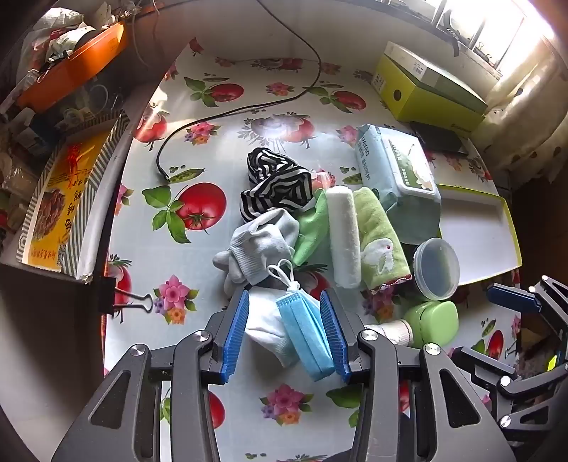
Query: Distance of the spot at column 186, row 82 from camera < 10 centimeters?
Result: nope
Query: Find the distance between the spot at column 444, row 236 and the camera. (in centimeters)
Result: It's about 27.3 centimeters away.
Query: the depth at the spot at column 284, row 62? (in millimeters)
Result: It's roughly 393 millimeters from the lens.
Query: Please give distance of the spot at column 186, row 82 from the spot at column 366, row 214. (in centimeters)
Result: approx 40.8 centimeters
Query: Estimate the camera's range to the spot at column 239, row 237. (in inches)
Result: Approximately 8.4 inches.
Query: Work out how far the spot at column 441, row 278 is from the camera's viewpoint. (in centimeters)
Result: Roughly 19.5 centimeters.
